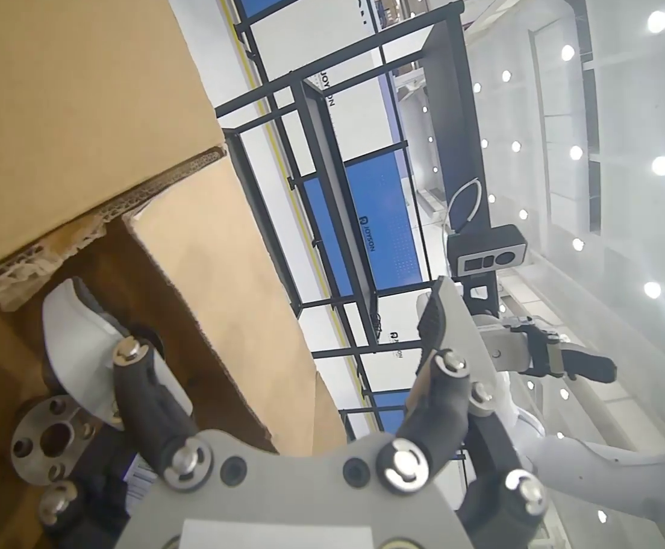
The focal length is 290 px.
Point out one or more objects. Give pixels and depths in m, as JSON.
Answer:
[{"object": "round metal flange", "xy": [45, 439], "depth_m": 0.158}]

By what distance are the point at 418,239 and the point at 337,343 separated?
1.468 metres

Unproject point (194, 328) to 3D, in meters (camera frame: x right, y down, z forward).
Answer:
(-0.066, 0.026, 0.131)

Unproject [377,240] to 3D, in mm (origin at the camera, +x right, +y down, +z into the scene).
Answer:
(478, -358, 3129)

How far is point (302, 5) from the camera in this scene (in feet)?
7.396

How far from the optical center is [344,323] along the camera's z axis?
353.5 cm

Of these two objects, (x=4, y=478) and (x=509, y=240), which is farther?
(x=509, y=240)

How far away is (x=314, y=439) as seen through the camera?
9.76 inches

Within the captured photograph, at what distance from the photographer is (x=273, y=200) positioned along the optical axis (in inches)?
106.20

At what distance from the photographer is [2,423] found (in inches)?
5.66

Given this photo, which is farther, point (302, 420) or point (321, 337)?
point (321, 337)

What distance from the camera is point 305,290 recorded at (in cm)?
304.2

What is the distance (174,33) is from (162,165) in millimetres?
90

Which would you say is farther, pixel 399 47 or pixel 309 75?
pixel 399 47

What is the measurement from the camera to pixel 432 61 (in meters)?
0.754

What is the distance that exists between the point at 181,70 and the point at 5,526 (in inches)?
11.52

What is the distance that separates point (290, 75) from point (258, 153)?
2162 mm

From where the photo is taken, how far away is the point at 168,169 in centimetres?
12.9
